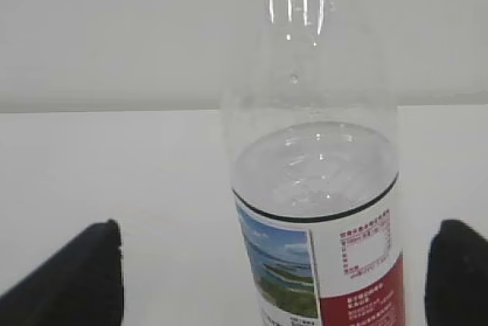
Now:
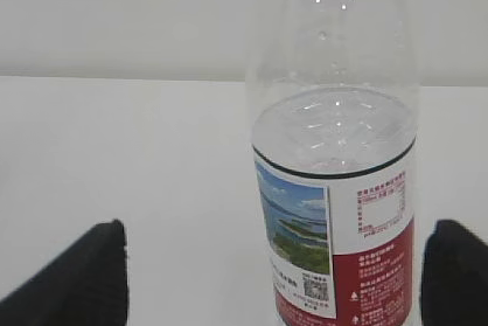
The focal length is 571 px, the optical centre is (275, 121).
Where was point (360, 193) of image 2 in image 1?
[343, 235]
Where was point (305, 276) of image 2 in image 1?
[293, 320]
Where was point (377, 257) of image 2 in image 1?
[366, 298]
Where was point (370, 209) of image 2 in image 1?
[355, 250]
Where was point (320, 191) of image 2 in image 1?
[302, 234]
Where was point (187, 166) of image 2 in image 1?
[175, 201]
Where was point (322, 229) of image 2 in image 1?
[307, 273]
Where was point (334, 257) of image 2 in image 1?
[321, 300]
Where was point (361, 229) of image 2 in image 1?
[347, 271]
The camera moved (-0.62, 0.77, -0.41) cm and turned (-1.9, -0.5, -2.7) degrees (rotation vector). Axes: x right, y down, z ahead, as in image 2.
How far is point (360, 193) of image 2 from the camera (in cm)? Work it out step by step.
Same point in image 1: (343, 235)
Lens distortion: small
Without the rotation = (343, 235) rotated by (1.9, 0.5, 2.7) degrees = (343, 219)
Disparity in y = 219 - 193 = 26 px
Pixels from centre = 219 - 121 = 98 px
Depth = (focal length · move down - pixels from centre · move ahead) / disparity = (571 · 0.77 - 98 · (-0.41)) / 26 = (439.67 - (-40.18)) / 26 = 479.85 / 26 = 18.5 cm
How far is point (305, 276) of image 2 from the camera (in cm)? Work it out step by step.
Same point in image 1: (293, 320)
Lens distortion: small
Without the rotation = (293, 320) rotated by (1.9, 0.5, 2.7) degrees = (289, 300)
Disparity in y = 300 - 276 = 24 px
Pixels from centre = 300 - 121 = 179 px
Depth = (focal length · move down - pixels from centre · move ahead) / disparity = (571 · 0.77 - 179 · (-0.41)) / 24 = (439.67 - (-73.39)) / 24 = 513.06 / 24 = 21.4 cm
